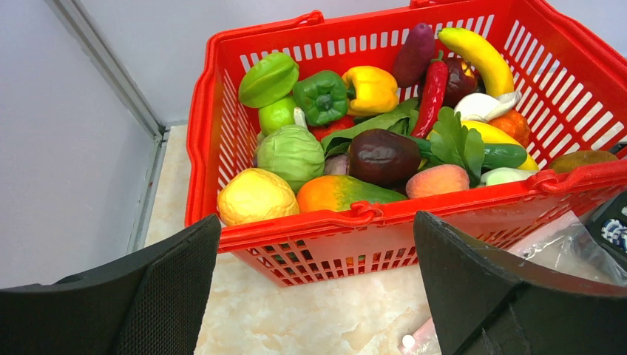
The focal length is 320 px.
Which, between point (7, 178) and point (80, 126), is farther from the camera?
point (80, 126)

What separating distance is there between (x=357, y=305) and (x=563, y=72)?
392 mm

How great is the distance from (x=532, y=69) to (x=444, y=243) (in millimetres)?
428

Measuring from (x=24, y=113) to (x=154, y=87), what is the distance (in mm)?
254

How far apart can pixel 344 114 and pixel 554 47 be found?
10.55 inches

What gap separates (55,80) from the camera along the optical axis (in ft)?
1.522

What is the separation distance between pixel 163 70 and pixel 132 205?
267 mm

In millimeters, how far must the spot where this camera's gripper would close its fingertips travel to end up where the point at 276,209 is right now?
141

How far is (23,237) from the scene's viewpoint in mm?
385

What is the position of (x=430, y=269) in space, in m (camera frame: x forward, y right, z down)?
(0.126, 0.044, 0.036)

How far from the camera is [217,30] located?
0.558m

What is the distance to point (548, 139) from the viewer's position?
1.357 feet

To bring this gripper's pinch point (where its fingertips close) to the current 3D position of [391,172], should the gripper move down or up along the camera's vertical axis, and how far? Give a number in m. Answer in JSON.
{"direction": "up", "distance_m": 0.025}

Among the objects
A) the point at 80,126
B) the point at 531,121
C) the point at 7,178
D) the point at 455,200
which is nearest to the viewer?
the point at 455,200

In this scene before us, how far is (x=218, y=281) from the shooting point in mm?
481

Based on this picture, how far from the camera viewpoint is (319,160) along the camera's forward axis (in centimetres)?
37.9

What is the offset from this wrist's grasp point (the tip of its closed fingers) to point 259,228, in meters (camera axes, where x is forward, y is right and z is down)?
(0.106, -0.048, 0.021)

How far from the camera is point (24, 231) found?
0.386 meters

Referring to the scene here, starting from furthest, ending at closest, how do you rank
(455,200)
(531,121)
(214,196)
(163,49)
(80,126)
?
1. (163,49)
2. (80,126)
3. (531,121)
4. (214,196)
5. (455,200)

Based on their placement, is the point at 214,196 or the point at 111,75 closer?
the point at 214,196

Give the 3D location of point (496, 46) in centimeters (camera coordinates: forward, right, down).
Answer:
(48.3, 27.1, -19.9)

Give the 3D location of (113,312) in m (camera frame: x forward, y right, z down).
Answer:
(0.069, -0.045, 0.029)

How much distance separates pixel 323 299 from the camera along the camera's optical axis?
453 millimetres

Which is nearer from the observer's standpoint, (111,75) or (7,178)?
(7,178)

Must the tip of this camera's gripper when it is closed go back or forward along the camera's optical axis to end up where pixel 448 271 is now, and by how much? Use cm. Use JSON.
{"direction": "back", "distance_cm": 4.0}

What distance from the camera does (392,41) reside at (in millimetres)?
466

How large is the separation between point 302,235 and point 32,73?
1.473 feet
